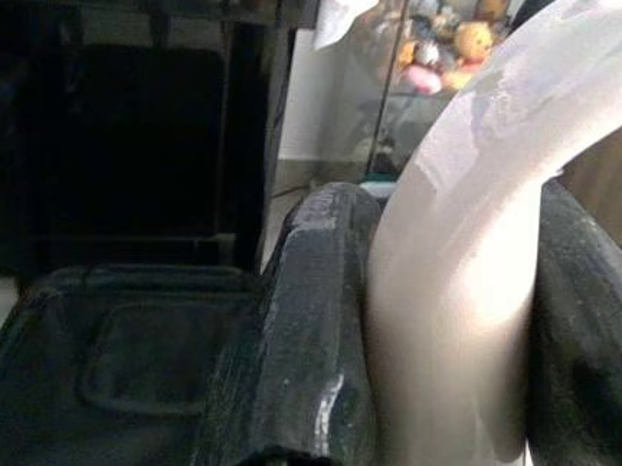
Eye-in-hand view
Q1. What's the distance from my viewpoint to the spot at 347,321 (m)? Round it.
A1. I'd say 0.06 m.

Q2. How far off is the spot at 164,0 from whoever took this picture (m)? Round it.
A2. The spot at 164,0 sits about 0.57 m away.

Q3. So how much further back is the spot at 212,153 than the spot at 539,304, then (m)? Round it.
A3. My estimate is 0.94 m.

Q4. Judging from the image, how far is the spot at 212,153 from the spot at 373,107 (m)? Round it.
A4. They're about 0.33 m apart.

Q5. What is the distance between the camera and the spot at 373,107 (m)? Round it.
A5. Close to 1.10 m.

